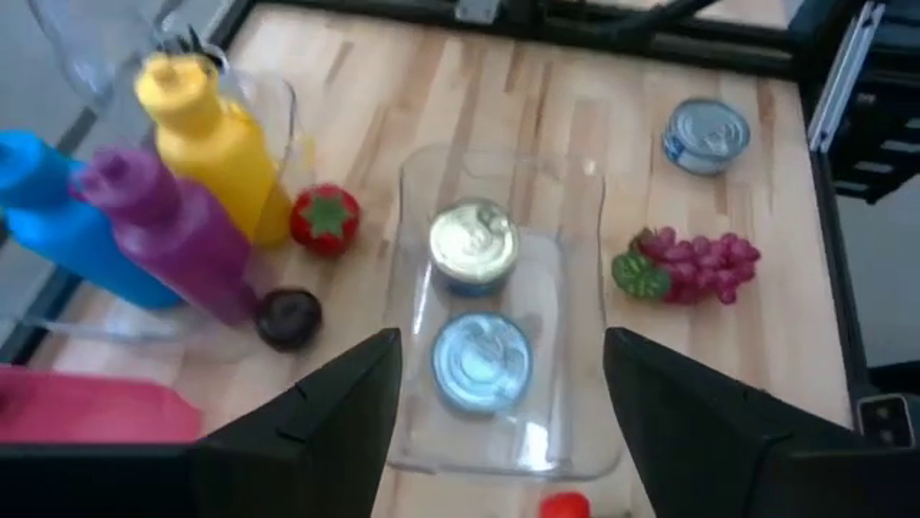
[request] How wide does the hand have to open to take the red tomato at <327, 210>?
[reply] Around 5.9 centimetres, I'd say.
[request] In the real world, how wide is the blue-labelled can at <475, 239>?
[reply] Maybe 8.1 centimetres.
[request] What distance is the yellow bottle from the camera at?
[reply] The camera is 35.0 centimetres from the yellow bottle.
